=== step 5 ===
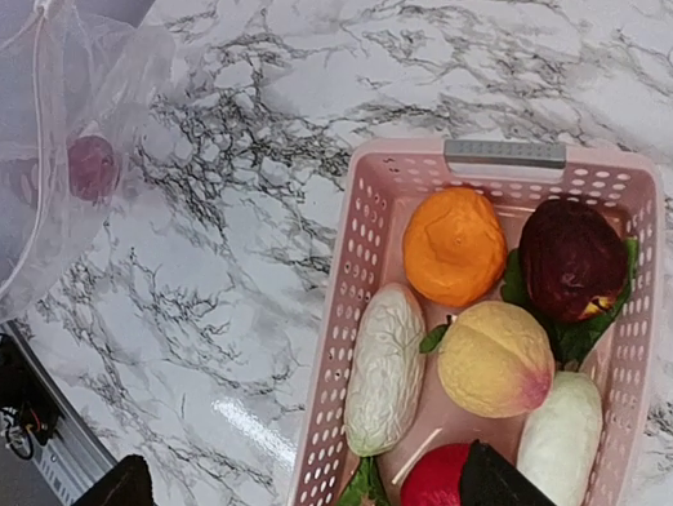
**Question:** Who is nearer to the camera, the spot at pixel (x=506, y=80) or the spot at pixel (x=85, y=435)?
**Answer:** The spot at pixel (x=506, y=80)

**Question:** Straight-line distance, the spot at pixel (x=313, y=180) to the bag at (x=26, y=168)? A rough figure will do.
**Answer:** 10 in

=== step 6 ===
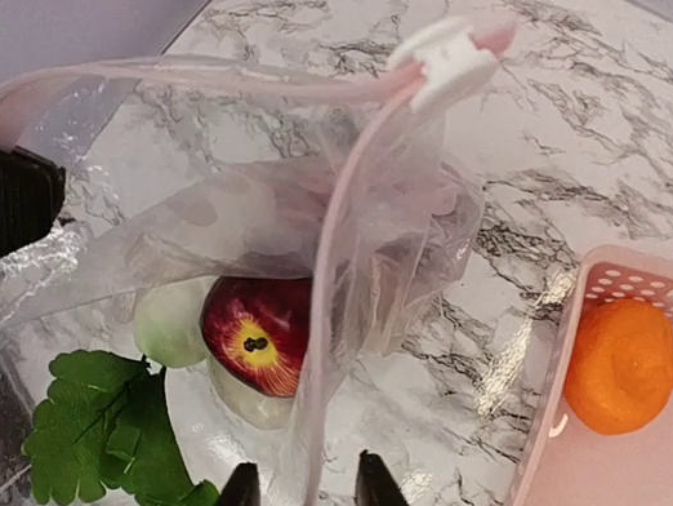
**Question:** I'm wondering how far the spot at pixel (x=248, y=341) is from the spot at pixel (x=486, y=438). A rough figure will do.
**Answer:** 8 in

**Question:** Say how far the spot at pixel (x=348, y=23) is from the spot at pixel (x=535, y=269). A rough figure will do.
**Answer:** 12 in

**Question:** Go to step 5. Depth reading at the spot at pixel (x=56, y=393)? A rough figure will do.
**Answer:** 19 in

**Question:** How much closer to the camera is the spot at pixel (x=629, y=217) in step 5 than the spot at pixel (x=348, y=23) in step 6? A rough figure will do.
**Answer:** 6 in

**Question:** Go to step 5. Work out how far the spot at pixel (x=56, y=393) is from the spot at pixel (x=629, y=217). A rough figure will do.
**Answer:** 26 in

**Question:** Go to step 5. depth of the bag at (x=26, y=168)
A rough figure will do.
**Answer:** 9 in

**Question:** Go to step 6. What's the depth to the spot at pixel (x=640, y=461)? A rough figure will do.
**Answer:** 9 in

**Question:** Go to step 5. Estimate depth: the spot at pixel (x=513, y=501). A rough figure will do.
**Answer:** 3 in

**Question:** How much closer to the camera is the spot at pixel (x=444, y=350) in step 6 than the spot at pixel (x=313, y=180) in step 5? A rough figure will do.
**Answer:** 4 in

